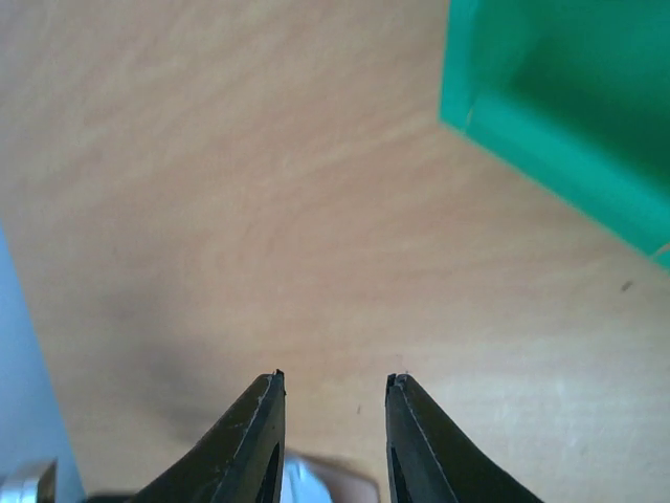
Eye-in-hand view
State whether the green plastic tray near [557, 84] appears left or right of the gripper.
Compared with the jaws, the green plastic tray near [557, 84] is off to the right.
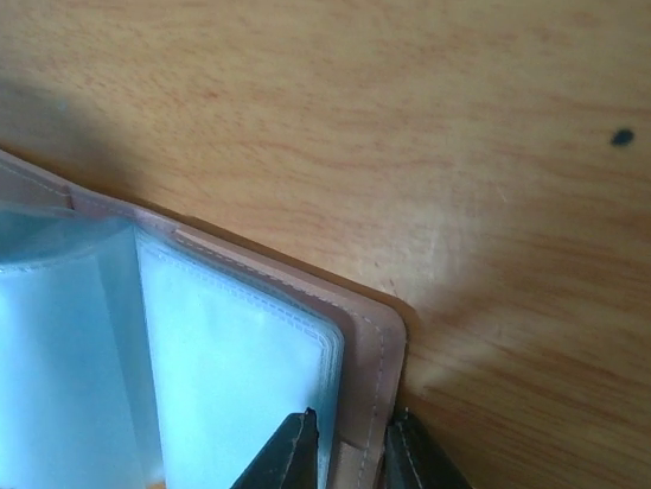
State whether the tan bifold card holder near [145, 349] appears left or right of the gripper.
Compared with the jaws, the tan bifold card holder near [145, 349] is off to the left.
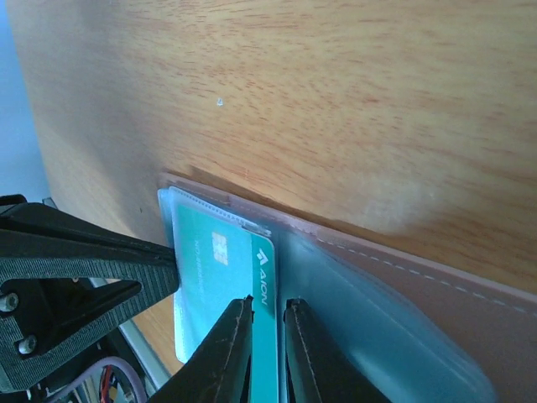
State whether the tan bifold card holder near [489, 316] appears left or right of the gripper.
Compared with the jaws, the tan bifold card holder near [489, 316] is off to the right.
